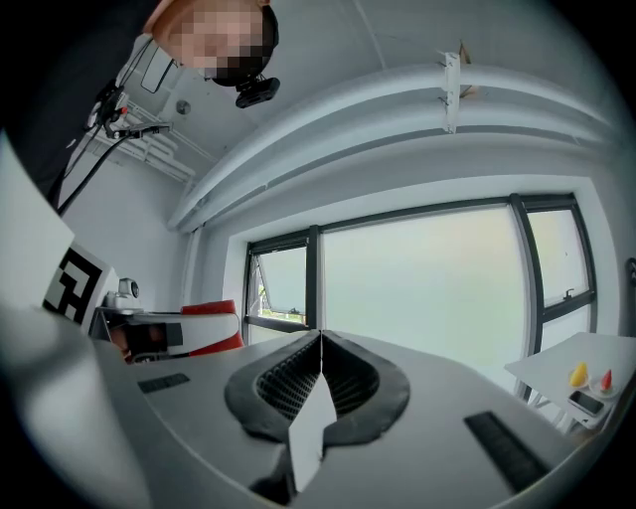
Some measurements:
- nearer of the point at column 247, row 254 and the point at column 310, row 301: The point at column 310, row 301
- proximity winner the point at column 222, row 284 vs the point at column 321, row 197: The point at column 321, row 197
- the point at column 194, row 262 distance from viewpoint: 59.2 inches
